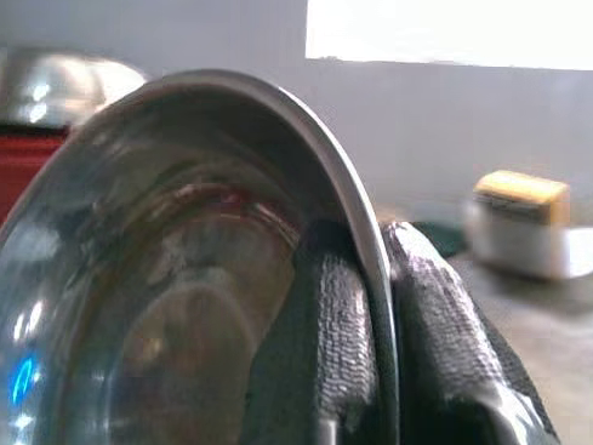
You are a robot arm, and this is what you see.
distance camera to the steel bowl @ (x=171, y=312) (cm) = 16.2
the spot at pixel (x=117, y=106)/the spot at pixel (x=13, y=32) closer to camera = spot at pixel (x=117, y=106)
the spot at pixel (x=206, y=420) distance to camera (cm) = 14.4
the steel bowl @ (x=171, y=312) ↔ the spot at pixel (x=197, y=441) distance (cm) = 4.0
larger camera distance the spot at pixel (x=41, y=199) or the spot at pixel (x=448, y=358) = spot at pixel (x=41, y=199)
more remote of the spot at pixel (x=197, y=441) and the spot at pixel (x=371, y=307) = spot at pixel (x=197, y=441)
